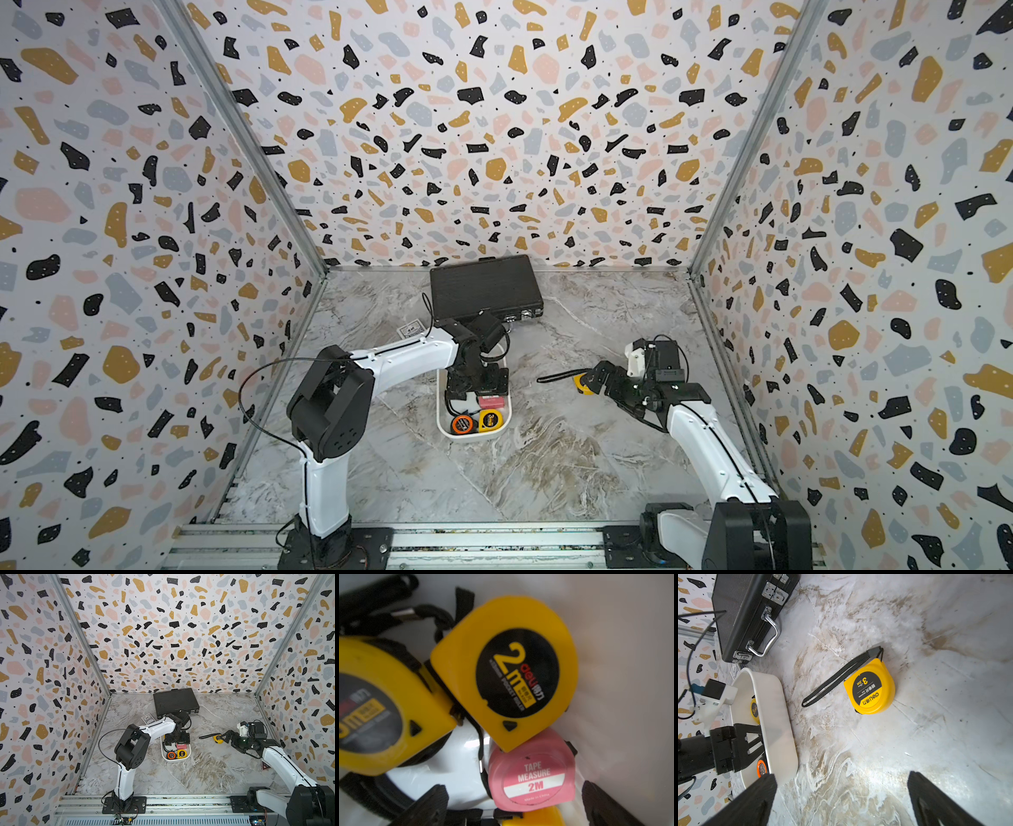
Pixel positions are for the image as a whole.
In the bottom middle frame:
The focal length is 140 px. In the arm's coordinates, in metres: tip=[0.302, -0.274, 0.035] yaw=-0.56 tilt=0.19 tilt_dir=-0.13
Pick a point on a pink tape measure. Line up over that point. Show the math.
Pink tape measure: at (532, 775)
Where the gripper would land: (515, 790)
Error right in the image ≈ 0.011 m
Error up in the image ≈ 0.011 m
Image right, in the arm's axes = (cos(yaw), sin(yaw)) = (cos(-0.56), sin(-0.56)) = (0.847, -0.531)
Image up, in the arm's axes = (-sin(yaw), cos(yaw)) = (0.531, 0.847)
Move = error right × image right + error up × image up = 0.011 × (0.847, -0.531) + 0.011 × (0.531, 0.847) = (0.015, 0.003) m
New position = tip + move = (0.302, -0.274) + (0.015, 0.003) = (0.317, -0.271) m
Distance to move = √(0.015² + 0.003²) = 0.015 m
Lined up already (within 0.02 m)? 0.015 < 0.02, so yes
